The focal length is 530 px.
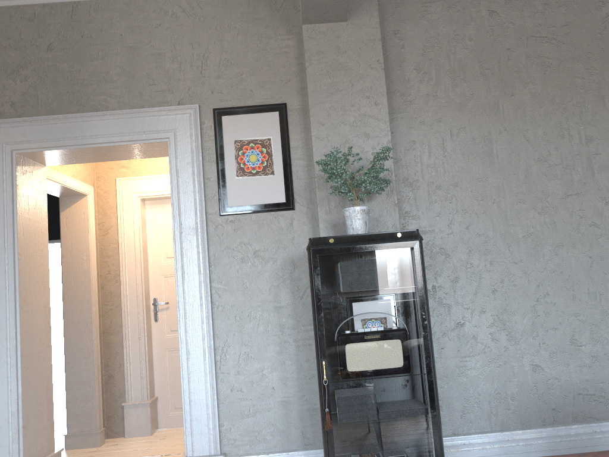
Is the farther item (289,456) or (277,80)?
(277,80)

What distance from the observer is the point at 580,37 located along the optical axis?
3.37 meters

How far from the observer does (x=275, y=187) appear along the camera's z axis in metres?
3.23

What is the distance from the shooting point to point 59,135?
3.23 metres

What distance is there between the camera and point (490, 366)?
124 inches

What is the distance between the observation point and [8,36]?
3308 mm

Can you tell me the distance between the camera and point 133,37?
332 cm

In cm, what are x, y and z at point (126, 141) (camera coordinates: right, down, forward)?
(-123, -54, 325)

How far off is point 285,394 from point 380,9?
2.46 meters

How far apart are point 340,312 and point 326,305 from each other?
0.08 m

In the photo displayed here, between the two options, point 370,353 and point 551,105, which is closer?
point 370,353

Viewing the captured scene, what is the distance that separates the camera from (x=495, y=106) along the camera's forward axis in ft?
10.9

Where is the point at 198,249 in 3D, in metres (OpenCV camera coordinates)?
(-0.78, 0.13, 3.17)

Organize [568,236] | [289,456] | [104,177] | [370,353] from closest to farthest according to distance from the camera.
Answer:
[370,353], [289,456], [568,236], [104,177]

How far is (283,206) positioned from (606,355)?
2.14m

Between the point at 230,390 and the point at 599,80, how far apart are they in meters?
2.99

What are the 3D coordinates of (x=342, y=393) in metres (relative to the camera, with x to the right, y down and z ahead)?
(0.07, 0.79, 2.51)

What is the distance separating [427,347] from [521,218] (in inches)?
46.6

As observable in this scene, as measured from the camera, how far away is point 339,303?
2556 millimetres

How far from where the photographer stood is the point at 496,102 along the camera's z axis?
10.9 ft

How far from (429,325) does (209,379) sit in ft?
4.49

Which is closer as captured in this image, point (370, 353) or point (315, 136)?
point (370, 353)

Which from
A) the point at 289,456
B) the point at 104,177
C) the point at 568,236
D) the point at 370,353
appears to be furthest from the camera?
the point at 104,177
